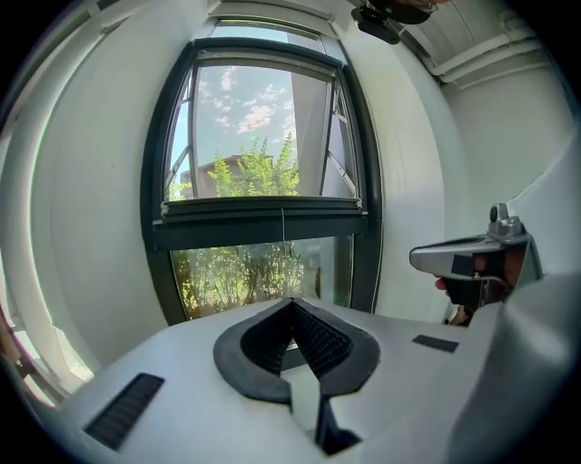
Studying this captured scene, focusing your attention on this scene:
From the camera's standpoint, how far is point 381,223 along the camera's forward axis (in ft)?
1.526

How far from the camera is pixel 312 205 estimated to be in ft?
1.386

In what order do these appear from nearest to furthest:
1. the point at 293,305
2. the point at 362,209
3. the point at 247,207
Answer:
1. the point at 293,305
2. the point at 247,207
3. the point at 362,209

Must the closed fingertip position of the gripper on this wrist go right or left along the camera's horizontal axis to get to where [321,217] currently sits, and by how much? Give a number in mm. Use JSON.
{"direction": "right", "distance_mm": 90}

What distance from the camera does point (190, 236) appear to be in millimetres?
328

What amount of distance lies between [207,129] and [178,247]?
0.530 metres

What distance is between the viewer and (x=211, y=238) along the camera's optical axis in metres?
0.350

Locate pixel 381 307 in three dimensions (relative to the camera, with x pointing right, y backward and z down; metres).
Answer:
(0.382, -0.482, 0.323)

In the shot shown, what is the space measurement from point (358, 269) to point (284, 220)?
16.60 inches

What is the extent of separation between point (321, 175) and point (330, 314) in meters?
0.750

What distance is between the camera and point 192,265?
0.447m

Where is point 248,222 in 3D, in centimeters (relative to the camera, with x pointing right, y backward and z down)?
(-12.2, -37.5, -2.7)

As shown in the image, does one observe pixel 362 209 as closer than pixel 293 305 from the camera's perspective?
No

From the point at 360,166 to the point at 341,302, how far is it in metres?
0.679

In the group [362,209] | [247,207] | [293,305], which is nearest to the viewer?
[293,305]

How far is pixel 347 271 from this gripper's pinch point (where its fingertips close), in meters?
0.616

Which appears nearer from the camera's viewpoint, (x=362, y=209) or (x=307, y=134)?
(x=362, y=209)

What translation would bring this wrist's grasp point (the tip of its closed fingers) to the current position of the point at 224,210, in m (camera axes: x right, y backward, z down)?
(-0.188, -0.237, -0.111)

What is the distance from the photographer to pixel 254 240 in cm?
38.9

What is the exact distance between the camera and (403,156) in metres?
0.349

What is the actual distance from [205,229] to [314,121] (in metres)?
0.724

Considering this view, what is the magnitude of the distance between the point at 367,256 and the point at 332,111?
734 millimetres

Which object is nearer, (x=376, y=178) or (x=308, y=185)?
(x=376, y=178)

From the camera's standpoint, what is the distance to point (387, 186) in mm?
436

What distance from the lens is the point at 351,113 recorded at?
0.444 metres

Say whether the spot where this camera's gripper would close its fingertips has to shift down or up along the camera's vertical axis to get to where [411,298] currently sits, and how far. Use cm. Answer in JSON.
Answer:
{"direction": "down", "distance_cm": 17.7}

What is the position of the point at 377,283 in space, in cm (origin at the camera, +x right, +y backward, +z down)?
(35.1, -49.5, 21.1)
